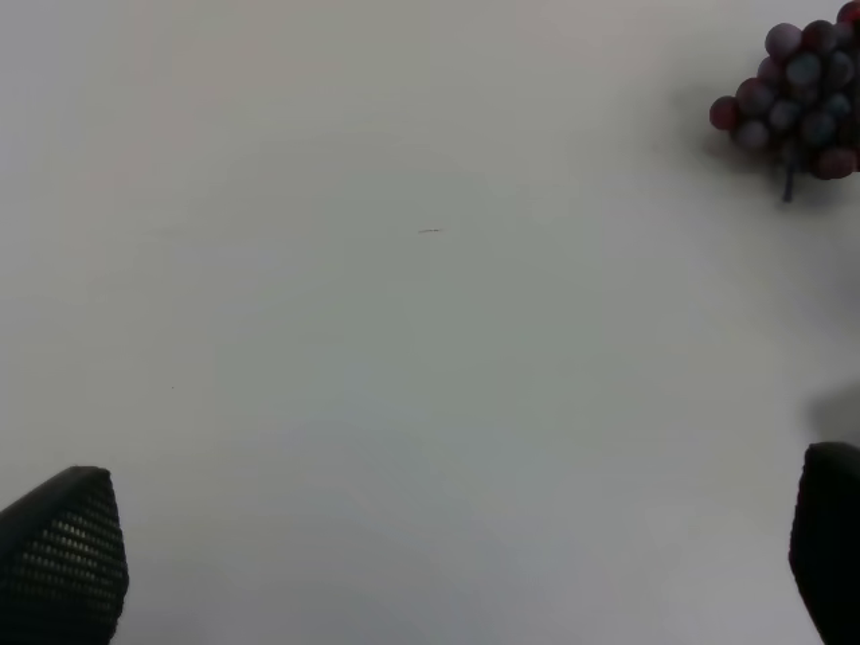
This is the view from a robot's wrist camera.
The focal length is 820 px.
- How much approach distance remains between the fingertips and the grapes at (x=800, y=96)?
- Approximately 35.4 cm
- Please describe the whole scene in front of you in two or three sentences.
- I'm looking at a mostly empty, pale grey-white surface with a small dark mark near the middle. A bunch of dark red and purple grapes is partly in view at the top right corner. The black tips of my gripper show in the two bottom corners.
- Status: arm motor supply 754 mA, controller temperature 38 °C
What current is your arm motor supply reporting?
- 754 mA
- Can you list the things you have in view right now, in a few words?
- Bunch of dark grapes, pale surface, black gripper fingers
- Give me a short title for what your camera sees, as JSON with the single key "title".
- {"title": "Dark Grapes at the Edge of a Pale Surface"}
